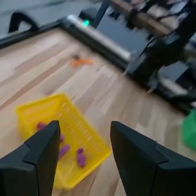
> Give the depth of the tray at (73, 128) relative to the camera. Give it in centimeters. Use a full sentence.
Along the camera's viewing axis, the tray at (73, 128) is 35.3 cm out.
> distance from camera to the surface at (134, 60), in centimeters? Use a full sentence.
The surface at (134, 60) sits 71.0 cm from the camera.
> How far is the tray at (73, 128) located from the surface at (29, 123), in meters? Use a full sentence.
Between the tray at (73, 128) and the surface at (29, 123), the distance is 0.088 m.
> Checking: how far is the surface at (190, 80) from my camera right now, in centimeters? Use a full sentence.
The range from the camera to the surface at (190, 80) is 194.4 cm.
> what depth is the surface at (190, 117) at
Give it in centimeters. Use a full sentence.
In this image, the depth of the surface at (190, 117) is roughly 57.6 cm.
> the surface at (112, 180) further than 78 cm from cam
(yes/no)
No.
